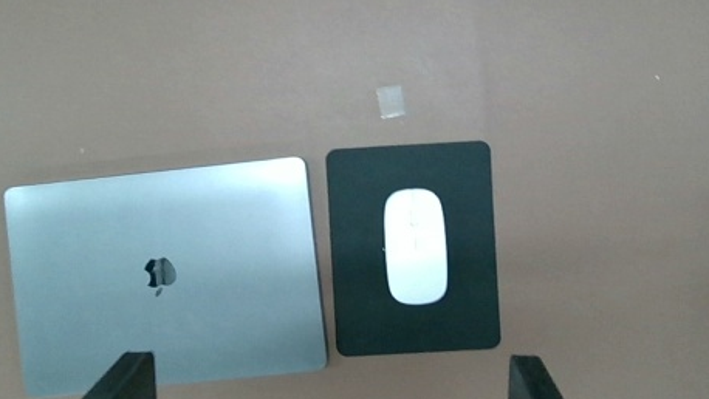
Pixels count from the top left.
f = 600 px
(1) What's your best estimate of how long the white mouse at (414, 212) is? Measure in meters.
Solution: 0.11 meters
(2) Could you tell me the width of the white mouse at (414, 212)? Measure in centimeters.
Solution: 6 centimeters
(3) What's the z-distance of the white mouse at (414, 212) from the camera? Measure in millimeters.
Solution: 593 millimeters
